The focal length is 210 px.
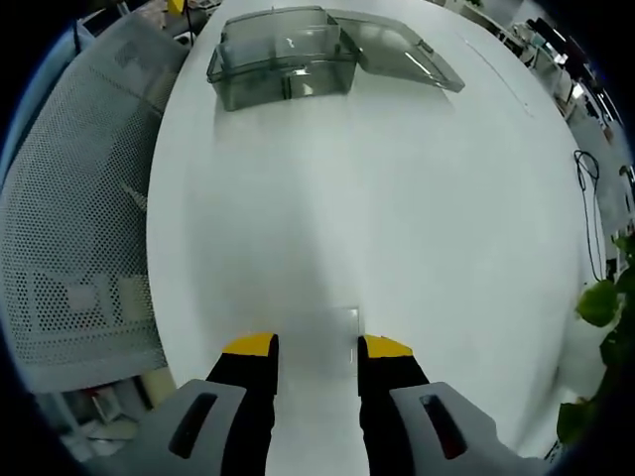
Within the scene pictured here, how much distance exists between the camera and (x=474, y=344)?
0.120 m

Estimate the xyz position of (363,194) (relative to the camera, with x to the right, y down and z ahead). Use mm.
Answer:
(30, -32, 136)

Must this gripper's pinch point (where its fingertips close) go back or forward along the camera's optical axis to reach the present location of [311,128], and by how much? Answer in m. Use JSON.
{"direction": "forward", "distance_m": 0.019}

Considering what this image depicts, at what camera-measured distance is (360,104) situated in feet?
0.492

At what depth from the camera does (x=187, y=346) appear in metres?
0.117

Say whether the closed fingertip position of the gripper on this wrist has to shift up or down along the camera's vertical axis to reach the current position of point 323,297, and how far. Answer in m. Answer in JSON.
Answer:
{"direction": "up", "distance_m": 0.028}

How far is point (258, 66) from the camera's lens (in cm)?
10.2

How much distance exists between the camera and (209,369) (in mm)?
115

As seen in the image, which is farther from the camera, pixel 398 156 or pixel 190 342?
pixel 398 156

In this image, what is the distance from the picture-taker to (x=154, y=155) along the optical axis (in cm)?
14.1

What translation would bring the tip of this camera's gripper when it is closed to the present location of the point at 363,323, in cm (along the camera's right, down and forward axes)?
(2.4, -1.1, -0.3)

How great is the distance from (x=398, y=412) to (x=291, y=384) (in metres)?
0.093

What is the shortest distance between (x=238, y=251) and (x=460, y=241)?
15.9 cm

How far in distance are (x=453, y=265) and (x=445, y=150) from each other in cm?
9.9

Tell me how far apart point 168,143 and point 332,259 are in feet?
0.596

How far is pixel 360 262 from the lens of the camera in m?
0.129

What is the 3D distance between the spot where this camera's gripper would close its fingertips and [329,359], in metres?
0.015

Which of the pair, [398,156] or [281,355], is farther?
[398,156]

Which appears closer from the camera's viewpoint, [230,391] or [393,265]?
[230,391]

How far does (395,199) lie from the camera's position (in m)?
0.136

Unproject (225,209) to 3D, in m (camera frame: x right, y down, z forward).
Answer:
(-0.063, -0.023, 0.133)

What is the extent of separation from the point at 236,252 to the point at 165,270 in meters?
0.063

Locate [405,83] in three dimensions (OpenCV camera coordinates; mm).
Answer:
(91, -166, 158)

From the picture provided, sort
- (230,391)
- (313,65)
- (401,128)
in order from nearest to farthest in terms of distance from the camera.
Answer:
(230,391) → (313,65) → (401,128)

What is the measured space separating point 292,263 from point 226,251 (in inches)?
1.75

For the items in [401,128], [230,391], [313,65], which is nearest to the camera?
[230,391]

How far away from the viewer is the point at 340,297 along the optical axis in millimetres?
125
